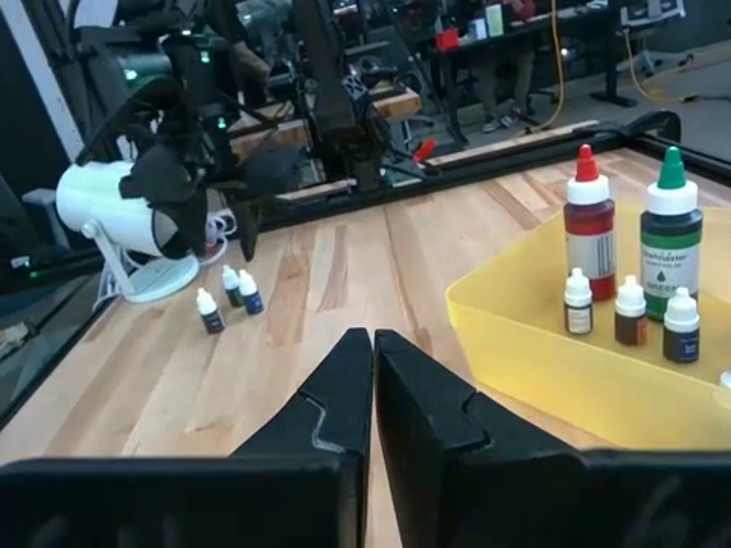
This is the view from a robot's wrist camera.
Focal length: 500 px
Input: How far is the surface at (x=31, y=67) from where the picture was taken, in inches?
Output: The camera is 102.5 in from the surface at (x=31, y=67).
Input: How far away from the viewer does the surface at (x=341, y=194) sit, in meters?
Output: Looks like 0.785 m.
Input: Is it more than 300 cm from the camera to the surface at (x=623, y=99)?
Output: yes
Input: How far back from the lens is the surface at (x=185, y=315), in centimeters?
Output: The camera is 54.8 cm from the surface at (x=185, y=315).
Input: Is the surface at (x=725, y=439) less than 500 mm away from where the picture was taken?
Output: yes
